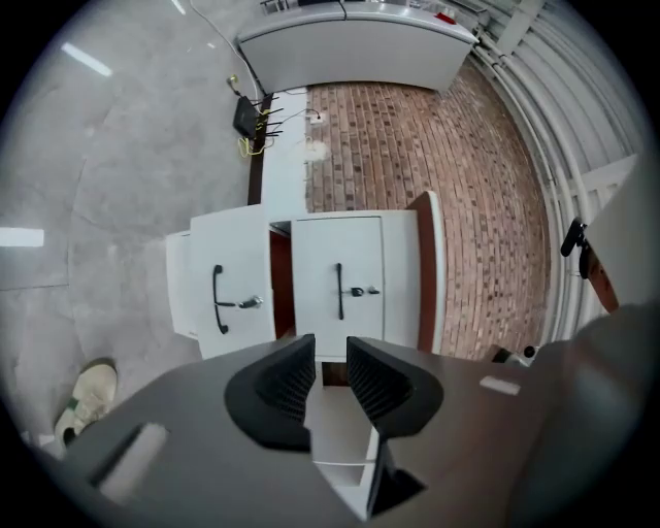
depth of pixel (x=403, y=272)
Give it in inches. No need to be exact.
12 inches

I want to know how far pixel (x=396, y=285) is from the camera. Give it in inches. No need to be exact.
12 inches

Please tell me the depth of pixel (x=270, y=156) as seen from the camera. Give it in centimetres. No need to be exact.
87 centimetres

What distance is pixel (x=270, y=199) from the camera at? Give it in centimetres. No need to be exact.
88 centimetres

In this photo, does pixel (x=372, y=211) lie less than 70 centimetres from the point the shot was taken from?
Yes

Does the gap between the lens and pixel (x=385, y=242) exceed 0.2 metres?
Yes

